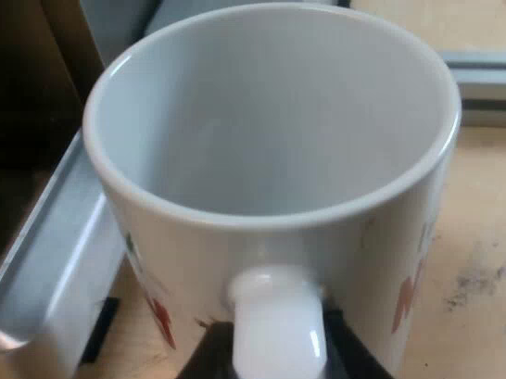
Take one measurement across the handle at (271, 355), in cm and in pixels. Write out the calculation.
Real size: about 1.6 cm
Endpoints: (233, 358), (325, 353)
Size in pixels = sqrt((325 - 233)^2 + (358 - 353)^2) = 92 px
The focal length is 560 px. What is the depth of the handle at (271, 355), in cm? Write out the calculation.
Distance = focal length * real size / size in pixels = 560 * 1.6 / 92 = 9.7 cm
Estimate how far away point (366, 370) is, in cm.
8.6
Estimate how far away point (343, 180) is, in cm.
17.9
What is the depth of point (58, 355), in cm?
23.2
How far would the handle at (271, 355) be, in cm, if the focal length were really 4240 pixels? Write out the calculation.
Distance = focal length * real size / size in pixels = 4240 * 1.6 / 92 = 73.7 cm
